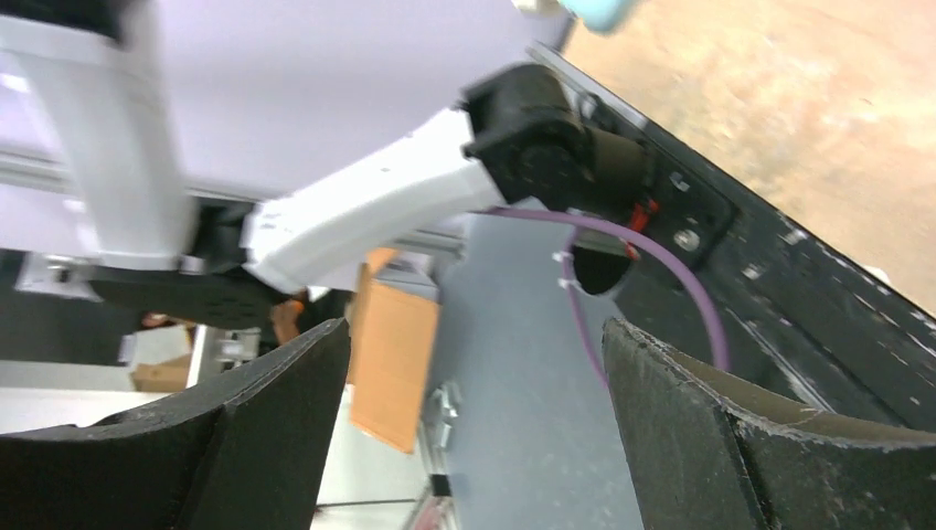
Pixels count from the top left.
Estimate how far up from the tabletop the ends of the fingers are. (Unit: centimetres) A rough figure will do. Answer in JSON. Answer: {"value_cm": 21}
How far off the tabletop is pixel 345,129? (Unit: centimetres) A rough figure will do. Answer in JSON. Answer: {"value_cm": 20}
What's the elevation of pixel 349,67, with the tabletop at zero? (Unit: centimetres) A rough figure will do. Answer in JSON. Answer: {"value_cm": 21}
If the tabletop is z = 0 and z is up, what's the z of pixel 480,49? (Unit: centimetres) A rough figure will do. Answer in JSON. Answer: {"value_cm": 7}
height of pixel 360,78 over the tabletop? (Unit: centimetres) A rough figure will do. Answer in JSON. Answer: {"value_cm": 19}
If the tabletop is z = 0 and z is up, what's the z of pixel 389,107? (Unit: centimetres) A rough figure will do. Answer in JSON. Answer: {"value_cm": 15}
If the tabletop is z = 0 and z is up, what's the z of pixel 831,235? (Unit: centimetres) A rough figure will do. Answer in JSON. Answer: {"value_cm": 0}
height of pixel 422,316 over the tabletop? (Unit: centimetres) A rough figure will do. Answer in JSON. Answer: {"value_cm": 5}
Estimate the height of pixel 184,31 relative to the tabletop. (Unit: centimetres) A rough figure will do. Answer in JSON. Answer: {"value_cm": 38}
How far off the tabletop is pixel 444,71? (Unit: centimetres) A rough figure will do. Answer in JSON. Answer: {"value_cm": 10}
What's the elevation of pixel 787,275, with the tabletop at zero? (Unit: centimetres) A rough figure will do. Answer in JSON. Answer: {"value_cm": 0}
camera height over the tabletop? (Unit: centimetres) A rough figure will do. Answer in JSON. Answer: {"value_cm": 27}
